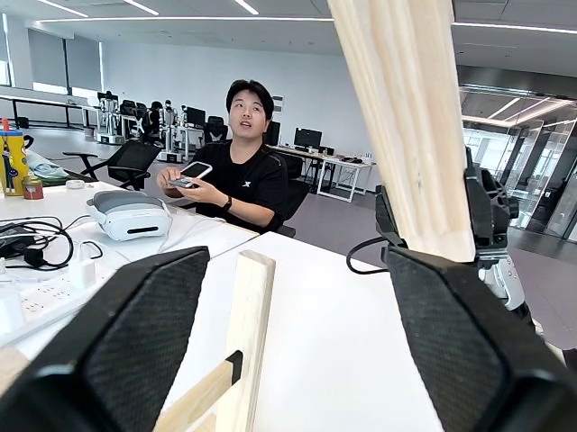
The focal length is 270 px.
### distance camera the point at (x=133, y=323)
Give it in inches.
around 2.3 inches

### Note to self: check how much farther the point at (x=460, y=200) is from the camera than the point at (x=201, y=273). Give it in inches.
around 2.7 inches

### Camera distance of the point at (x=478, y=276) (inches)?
around 2.6 inches

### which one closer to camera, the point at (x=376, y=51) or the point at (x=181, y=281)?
the point at (x=181, y=281)

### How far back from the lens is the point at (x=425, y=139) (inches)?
around 5.7 inches

